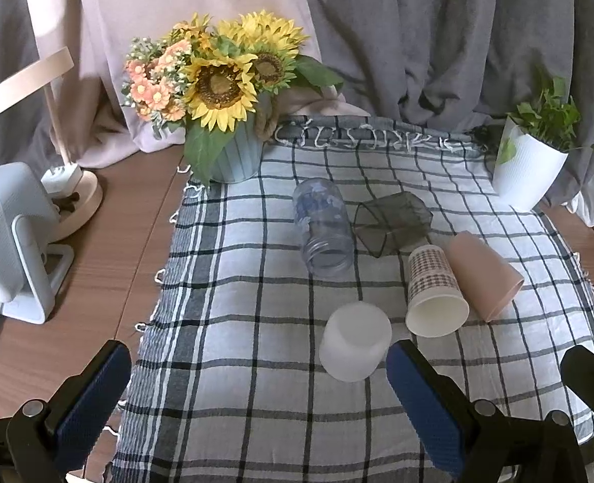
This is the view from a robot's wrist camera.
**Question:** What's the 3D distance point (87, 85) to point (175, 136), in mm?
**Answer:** ~233 mm

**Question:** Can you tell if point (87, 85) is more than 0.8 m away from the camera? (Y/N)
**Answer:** N.

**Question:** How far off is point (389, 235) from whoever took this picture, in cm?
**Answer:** I'd estimate 40.6 cm.

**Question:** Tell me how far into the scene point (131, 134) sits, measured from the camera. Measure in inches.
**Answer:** Point (131, 134) sits about 21.9 in away.

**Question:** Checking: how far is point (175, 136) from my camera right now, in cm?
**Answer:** It's roughly 59.1 cm from the lens.

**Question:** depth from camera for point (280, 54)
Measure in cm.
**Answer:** Close to 33.6 cm.

